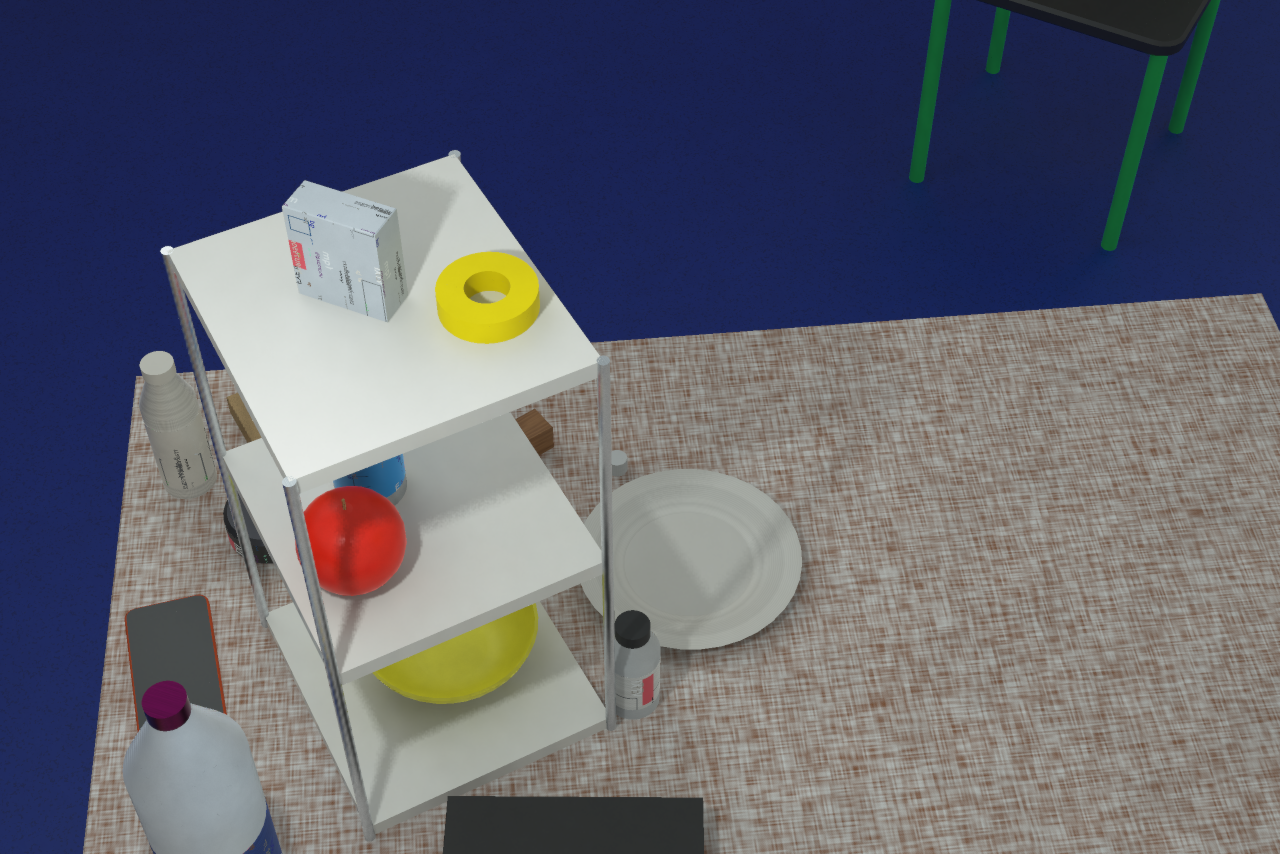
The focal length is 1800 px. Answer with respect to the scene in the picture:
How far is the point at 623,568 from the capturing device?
1664 mm

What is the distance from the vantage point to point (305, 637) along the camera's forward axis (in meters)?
1.600

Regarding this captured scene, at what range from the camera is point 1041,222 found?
10.904ft

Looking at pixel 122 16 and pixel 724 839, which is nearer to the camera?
pixel 724 839

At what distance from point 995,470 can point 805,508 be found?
0.193 meters

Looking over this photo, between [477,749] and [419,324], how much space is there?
449 millimetres

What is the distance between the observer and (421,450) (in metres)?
1.453

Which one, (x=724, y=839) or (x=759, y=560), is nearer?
(x=724, y=839)

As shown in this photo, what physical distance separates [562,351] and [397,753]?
1.545 ft

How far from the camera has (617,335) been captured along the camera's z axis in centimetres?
313.0

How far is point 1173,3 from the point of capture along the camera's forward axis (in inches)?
118.07

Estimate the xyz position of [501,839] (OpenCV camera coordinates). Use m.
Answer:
(-0.111, 0.331, 1.446)

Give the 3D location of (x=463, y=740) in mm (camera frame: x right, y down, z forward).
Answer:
(-150, 266, 1531)

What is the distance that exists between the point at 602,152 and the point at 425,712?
2.058 m

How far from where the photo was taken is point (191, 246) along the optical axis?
128.7cm

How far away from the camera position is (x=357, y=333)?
4.036ft

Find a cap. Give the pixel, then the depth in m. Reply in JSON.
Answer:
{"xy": [619, 463], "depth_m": 1.732}

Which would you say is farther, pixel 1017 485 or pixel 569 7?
pixel 569 7
